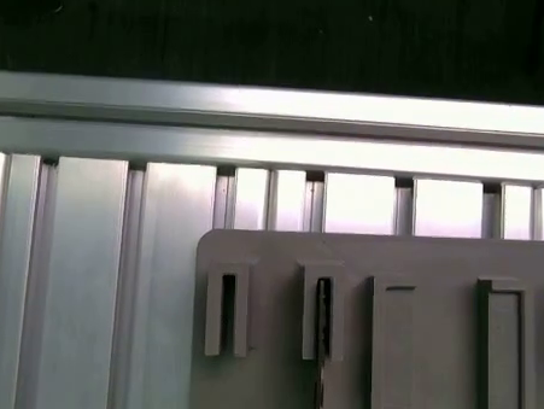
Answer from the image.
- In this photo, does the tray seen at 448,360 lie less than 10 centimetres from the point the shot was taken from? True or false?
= False
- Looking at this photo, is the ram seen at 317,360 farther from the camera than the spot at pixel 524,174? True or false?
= False
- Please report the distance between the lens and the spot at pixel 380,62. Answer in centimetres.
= 107.9
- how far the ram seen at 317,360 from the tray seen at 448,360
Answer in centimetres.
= 6.1
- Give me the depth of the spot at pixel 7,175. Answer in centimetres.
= 21.3
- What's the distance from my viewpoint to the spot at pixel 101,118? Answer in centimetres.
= 21.8
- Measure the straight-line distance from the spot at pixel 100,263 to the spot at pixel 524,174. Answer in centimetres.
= 19.2
